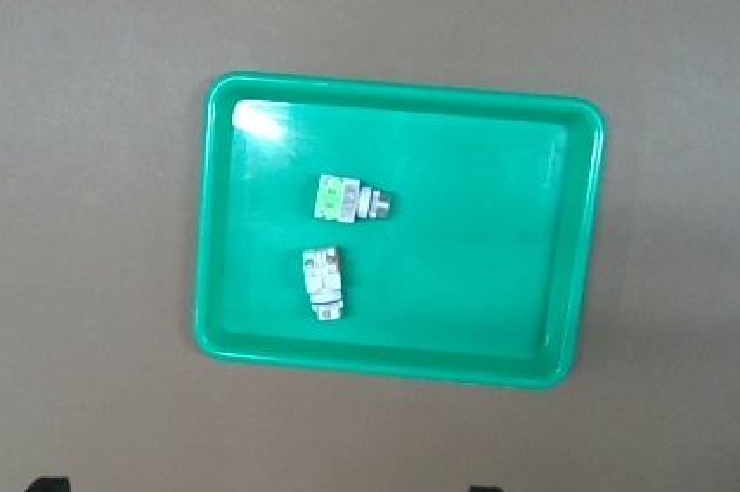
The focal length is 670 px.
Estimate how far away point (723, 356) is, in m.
0.610
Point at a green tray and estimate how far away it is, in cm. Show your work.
Location: (467, 281)
Opposite edges: (199, 212), (588, 246)
Apparent size = √((588 - 199)² + (246 - 212)²) = 390 px
Physical size ≈ 33.8 cm
Depth = focal length · physical size / apparent size = 670 · 33.8 / 390 = 58.1 cm
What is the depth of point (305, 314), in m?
0.622
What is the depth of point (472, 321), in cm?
61.5
